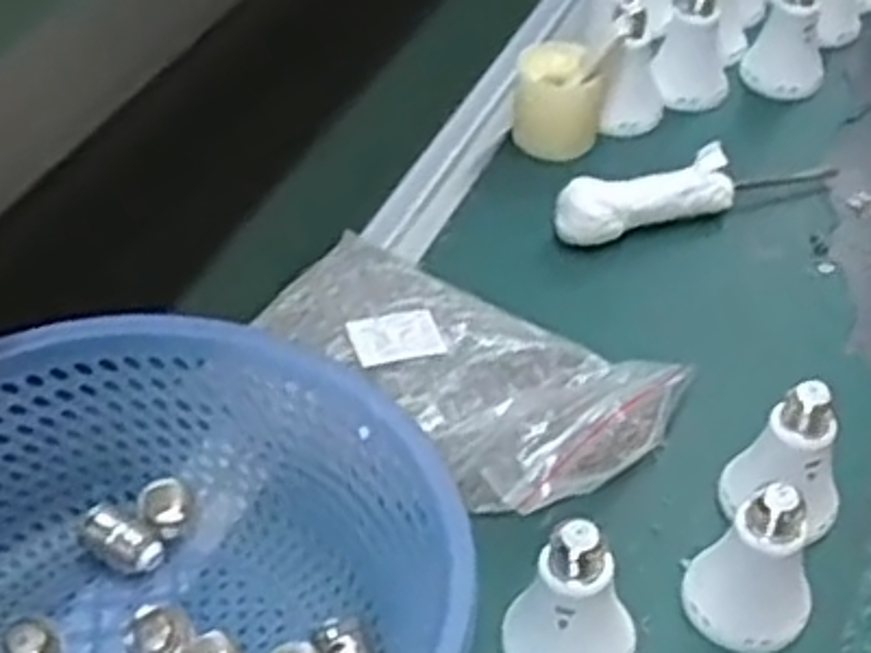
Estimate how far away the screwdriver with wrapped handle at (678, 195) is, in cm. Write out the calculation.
Edges: (559, 242), (834, 168)
Actual span ≈ 19.6 cm
Apparent span = √((834 − 559)² + (242 − 168)²) = 285 px
Focal length ≈ 1230 px
Distance from the camera = focal length × actual span ÷ apparent span = 1230 × 19.6 ÷ 285 = 84.6 cm
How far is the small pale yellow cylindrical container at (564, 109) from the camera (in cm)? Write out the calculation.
Edges: (558, 41), (558, 163)
Actual span ≈ 8.8 cm
Apparent span = 163 − 41 = 122 px
Distance from the camera = focal length × actual span ÷ apparent span = 1230 × 8.8 ÷ 122 = 88.7 cm
